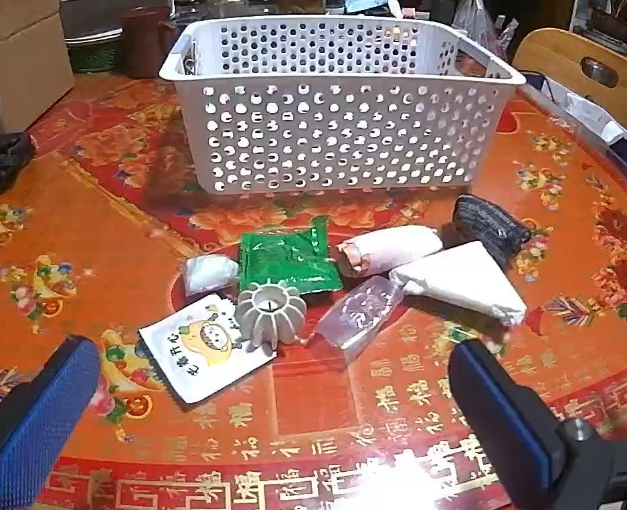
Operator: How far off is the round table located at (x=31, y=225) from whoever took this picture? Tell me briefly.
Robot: The camera is 33 cm from the round table located at (x=31, y=225).
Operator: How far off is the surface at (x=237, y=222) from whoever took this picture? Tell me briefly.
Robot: The camera is 35 cm from the surface at (x=237, y=222).
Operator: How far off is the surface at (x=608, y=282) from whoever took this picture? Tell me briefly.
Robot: The camera is 31 cm from the surface at (x=608, y=282).
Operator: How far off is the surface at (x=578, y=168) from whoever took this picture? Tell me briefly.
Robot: The camera is 45 cm from the surface at (x=578, y=168).
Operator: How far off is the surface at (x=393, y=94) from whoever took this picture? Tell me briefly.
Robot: The camera is 29 cm from the surface at (x=393, y=94).
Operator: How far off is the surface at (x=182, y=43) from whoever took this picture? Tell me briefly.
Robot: The camera is 33 cm from the surface at (x=182, y=43).
